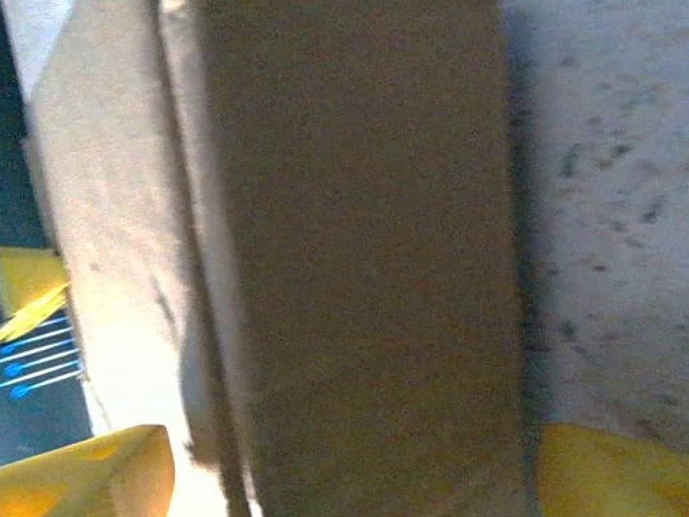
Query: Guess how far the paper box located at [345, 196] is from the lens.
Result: It's about 7.2 centimetres away.
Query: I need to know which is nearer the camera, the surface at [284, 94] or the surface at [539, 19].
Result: The surface at [284, 94] is closer.
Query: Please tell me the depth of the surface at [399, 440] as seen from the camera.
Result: The depth is 8.4 centimetres.
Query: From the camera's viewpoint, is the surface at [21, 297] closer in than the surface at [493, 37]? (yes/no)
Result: no
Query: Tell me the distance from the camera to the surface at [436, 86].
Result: 7.8 centimetres or so.
